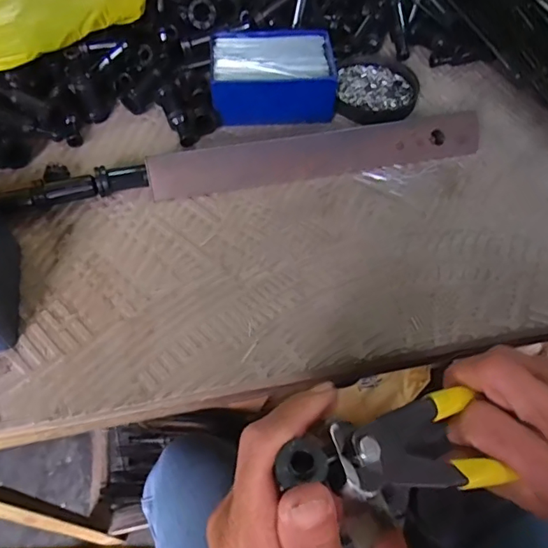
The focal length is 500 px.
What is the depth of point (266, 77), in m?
0.439
